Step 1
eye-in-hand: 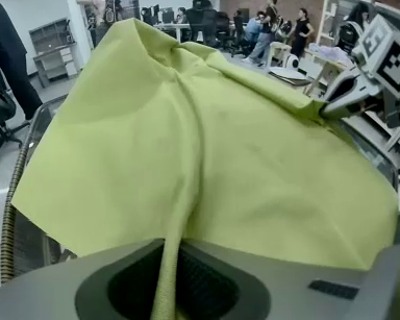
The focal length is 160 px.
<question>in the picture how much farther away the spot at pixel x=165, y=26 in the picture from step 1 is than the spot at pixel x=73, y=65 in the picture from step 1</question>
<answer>0.44m.</answer>
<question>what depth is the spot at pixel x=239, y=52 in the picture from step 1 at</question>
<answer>3.82m.</answer>
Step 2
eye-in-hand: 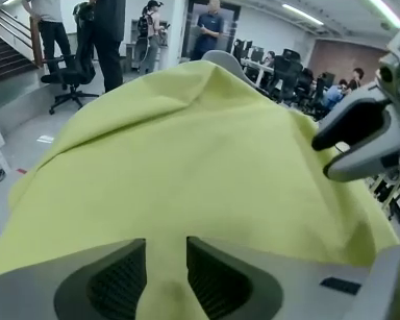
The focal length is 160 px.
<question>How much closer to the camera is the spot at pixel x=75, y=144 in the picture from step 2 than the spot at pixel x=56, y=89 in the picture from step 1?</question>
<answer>1.85m.</answer>
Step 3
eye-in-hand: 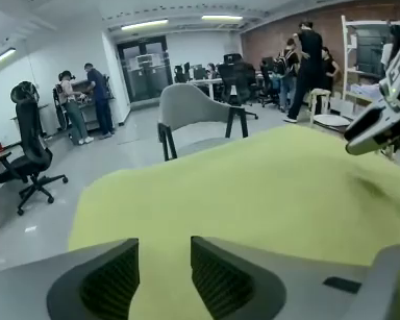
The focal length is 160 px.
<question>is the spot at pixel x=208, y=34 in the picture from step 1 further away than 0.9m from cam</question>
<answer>Yes.</answer>
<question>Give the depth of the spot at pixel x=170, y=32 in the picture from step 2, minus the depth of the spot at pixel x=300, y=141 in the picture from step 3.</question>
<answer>2.56m.</answer>
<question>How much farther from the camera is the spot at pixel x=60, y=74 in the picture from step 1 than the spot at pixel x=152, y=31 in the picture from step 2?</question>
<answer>0.41m.</answer>
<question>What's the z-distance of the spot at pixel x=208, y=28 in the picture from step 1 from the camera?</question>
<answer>2.12m.</answer>
